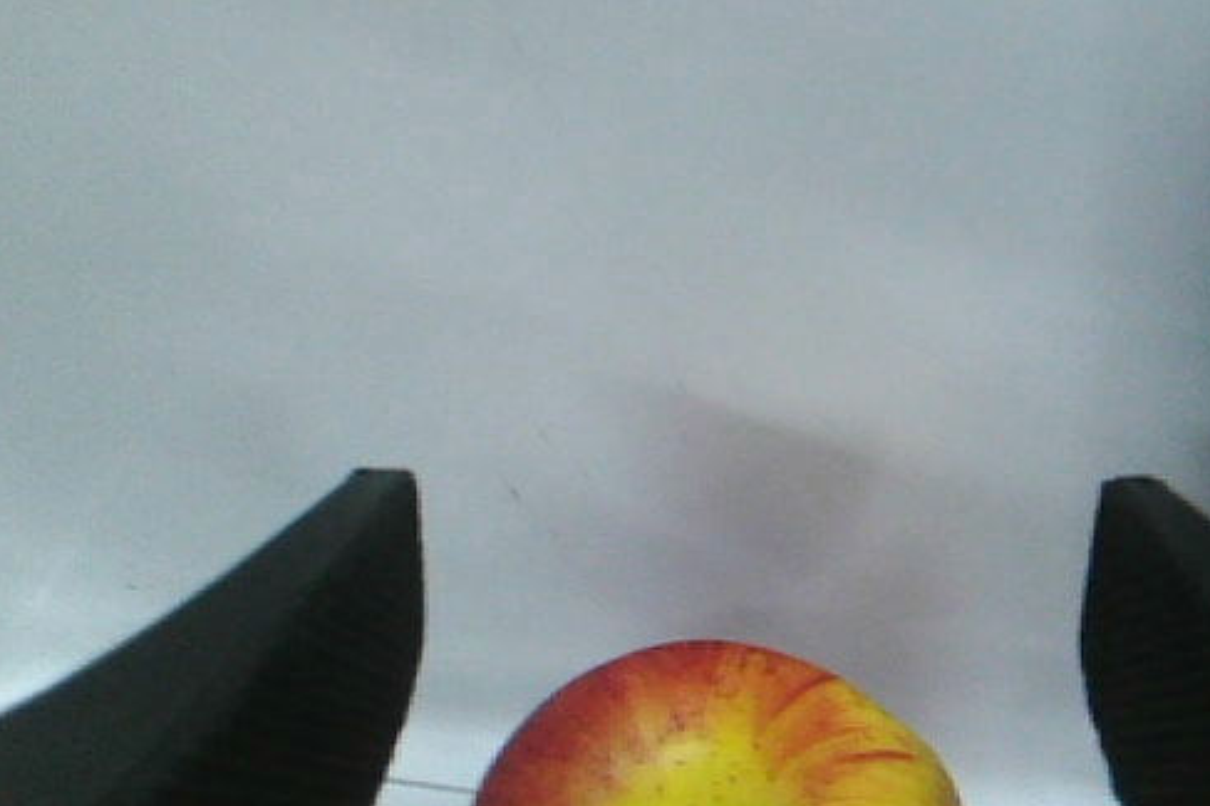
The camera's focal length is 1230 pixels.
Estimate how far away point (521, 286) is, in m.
0.19
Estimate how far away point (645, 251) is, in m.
0.19
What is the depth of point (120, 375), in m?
0.21
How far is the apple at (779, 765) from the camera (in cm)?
17.7
